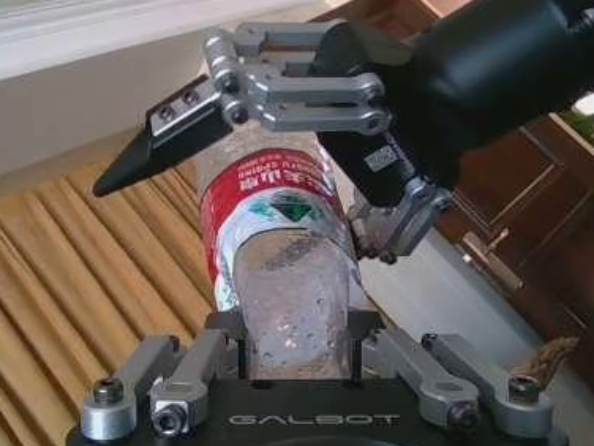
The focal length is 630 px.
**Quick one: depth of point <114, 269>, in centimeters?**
222 cm.

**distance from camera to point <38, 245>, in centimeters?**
217 cm.

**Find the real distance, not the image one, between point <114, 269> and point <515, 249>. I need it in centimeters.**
135 cm.

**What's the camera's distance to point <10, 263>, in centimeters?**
208 cm.

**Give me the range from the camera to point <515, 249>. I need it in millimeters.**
1656 mm.

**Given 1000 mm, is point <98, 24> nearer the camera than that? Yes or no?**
No.

